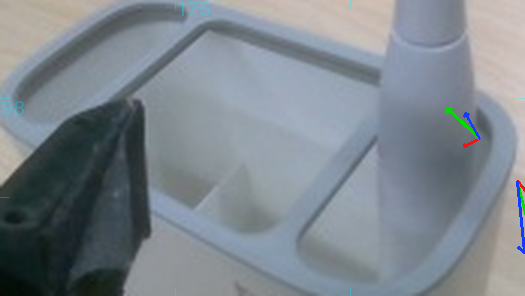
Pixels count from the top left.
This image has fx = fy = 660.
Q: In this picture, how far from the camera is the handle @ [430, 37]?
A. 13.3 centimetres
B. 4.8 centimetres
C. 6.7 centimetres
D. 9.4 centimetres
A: A
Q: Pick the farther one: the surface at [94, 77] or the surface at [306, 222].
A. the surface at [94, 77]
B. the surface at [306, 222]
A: A
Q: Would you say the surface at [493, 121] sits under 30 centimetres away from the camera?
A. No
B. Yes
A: B
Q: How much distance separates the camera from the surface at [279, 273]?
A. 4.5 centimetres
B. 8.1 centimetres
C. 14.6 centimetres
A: C
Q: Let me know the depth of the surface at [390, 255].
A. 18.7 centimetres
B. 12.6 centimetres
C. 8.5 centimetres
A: A
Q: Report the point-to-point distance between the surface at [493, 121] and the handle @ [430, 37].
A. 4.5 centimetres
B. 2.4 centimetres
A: A
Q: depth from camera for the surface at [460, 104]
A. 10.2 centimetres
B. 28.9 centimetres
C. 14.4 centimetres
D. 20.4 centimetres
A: C
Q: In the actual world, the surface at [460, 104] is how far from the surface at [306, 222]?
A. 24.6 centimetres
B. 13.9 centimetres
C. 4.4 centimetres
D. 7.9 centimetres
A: C
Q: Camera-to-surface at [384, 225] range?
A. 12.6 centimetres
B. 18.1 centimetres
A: B
